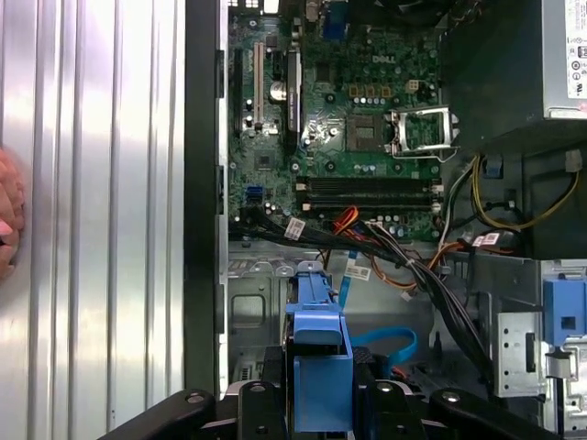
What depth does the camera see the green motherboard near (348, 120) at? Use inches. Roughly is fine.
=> 16 in
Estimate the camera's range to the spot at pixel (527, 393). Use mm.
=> 259 mm
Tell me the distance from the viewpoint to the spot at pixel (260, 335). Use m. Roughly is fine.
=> 0.40 m
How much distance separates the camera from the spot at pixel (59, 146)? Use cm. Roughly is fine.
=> 39 cm
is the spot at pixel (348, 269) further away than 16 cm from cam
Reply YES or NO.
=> YES
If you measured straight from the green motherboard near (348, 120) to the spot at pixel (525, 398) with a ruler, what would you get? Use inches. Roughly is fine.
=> 12 in
